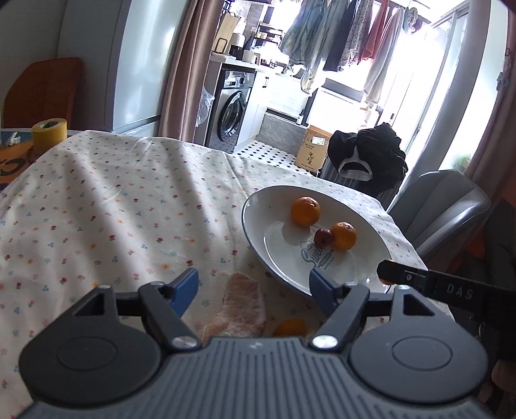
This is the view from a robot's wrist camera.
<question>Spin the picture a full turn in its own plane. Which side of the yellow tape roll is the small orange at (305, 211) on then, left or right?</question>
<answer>right</answer>
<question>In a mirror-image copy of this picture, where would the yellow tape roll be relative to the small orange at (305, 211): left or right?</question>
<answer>right</answer>
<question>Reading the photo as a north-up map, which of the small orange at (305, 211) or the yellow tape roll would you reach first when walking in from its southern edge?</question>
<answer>the small orange</answer>
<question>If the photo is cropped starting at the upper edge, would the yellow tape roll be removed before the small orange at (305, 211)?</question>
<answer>yes</answer>
